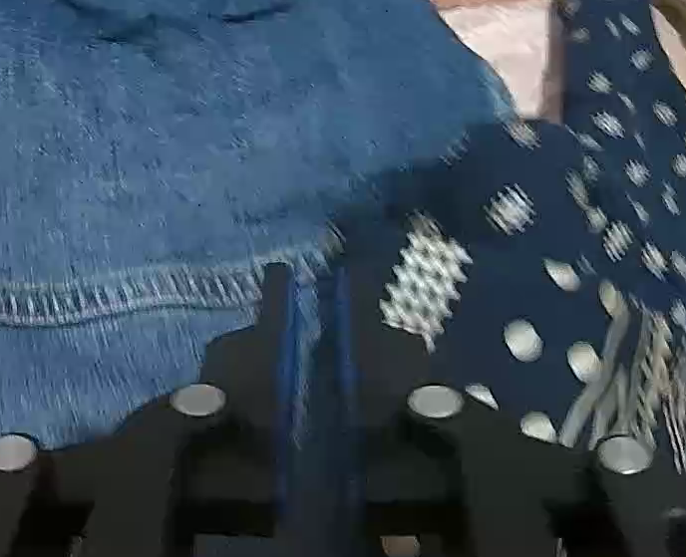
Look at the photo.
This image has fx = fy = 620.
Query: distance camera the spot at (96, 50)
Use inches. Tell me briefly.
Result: I'd say 7.7 inches.
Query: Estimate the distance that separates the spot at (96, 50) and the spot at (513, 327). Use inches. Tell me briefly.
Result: It's about 6.5 inches.
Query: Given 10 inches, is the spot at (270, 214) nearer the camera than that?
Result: Yes.
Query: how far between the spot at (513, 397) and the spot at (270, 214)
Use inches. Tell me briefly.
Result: Around 3.8 inches.
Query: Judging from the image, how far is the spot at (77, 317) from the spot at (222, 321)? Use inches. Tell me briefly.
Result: 1.7 inches or so.
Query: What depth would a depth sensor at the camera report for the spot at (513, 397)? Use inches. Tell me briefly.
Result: About 5.8 inches from the camera.
